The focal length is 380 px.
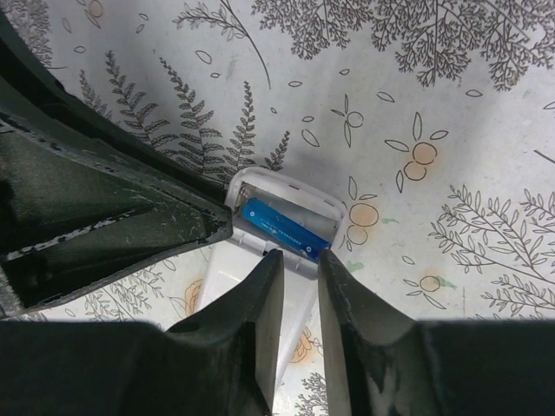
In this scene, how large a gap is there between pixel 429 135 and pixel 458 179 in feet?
0.071

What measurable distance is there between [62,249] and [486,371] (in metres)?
0.148

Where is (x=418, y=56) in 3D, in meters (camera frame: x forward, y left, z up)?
(0.141, -0.054, 0.058)

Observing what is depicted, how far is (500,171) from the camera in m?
0.142

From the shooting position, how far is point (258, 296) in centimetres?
9.6

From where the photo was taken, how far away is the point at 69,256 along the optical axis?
0.144 metres

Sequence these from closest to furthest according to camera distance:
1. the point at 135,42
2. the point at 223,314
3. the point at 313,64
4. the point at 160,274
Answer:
the point at 223,314
the point at 313,64
the point at 135,42
the point at 160,274

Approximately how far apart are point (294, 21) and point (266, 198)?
2.92 inches

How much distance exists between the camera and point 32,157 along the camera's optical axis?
125mm

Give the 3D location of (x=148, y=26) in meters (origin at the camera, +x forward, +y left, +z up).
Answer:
(0.174, 0.058, 0.082)

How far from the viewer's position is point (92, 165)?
129 millimetres

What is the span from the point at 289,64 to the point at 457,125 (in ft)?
0.237

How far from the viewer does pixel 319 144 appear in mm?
163

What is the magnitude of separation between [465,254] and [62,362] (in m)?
0.157

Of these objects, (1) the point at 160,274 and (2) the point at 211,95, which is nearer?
(2) the point at 211,95

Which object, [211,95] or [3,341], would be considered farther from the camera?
[211,95]

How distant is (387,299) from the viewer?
17.3 cm

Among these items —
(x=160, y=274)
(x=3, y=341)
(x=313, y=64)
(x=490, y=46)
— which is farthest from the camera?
(x=160, y=274)

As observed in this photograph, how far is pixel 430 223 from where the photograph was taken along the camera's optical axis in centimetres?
15.6

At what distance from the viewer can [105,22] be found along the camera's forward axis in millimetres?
180

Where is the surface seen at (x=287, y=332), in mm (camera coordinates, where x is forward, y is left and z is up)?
(175, -5, -58)

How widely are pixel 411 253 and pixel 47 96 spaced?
0.155m

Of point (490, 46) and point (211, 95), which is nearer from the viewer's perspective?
point (490, 46)
